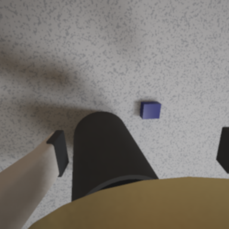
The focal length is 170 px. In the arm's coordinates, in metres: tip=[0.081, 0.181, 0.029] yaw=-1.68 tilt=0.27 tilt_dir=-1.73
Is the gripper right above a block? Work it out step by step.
Block: at (149, 109)
Spot straight below the gripper: (113, 102)
Error right in the picture ≈ 0.042 m
Error up in the picture ≈ -0.010 m
Picture right, in the arm's axes = (cos(yaw), sin(yaw)) = (cos(-1.68), sin(-1.68)) = (-0.109, -0.994)
Picture up, in the arm's axes = (-sin(yaw), cos(yaw)) = (0.994, -0.109)
Move = error right * picture right + error up * picture up = 0.042 * (-0.109, -0.994) + (-0.010) * (0.994, -0.109) = (-0.015, -0.041) m
New position = tip + move = (0.081, 0.181) + (-0.015, -0.041) = (0.066, 0.140) m
Length of the move = sqrt((-0.015)^2 + (-0.041)^2) = 0.044 m
Lined up (within 0.02 m)? 0.044 >= 0.02, so no
